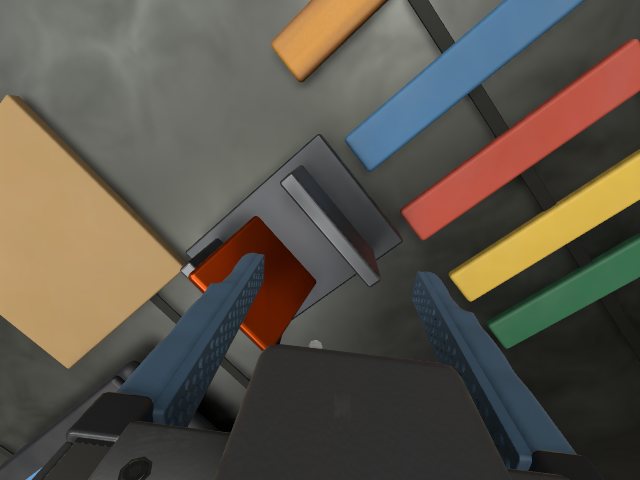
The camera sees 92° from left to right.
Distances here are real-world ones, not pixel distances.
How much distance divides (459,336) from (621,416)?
1.100ft

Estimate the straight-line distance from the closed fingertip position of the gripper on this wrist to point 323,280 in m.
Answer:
0.079

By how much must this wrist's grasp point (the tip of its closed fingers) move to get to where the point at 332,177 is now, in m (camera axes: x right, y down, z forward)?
(-0.001, -0.064, 0.051)

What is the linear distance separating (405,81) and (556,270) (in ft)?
0.643

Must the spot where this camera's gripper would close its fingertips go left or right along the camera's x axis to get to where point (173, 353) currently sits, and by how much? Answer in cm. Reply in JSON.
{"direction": "left", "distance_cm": 5.2}

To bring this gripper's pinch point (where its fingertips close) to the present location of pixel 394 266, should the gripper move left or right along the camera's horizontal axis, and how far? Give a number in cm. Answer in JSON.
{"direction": "right", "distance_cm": 5.3}

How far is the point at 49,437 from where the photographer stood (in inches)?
11.83

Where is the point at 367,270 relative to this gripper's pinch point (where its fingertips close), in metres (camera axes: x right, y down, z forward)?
(0.018, -0.001, 0.018)

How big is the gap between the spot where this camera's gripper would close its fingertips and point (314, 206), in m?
0.042

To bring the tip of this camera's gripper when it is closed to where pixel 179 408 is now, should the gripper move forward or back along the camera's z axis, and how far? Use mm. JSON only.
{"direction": "back", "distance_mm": 89}

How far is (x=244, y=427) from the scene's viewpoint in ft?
0.114

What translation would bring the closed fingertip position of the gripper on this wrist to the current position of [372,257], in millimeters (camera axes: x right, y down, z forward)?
(25, -8, 41)

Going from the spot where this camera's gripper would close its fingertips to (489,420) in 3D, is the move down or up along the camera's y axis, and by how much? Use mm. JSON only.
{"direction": "down", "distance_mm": 28}

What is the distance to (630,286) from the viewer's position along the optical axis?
0.837 ft

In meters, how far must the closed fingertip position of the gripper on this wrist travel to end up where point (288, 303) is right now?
0.067

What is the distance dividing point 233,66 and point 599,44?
0.246 meters

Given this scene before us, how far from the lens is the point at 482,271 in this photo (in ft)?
0.819

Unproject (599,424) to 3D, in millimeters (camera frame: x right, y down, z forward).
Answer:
(275, 181, 303)

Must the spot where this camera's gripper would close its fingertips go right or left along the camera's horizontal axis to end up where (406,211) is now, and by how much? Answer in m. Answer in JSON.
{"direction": "right", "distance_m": 0.057}

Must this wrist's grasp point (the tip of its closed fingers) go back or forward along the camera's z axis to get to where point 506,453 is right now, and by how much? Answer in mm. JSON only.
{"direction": "back", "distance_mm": 93}
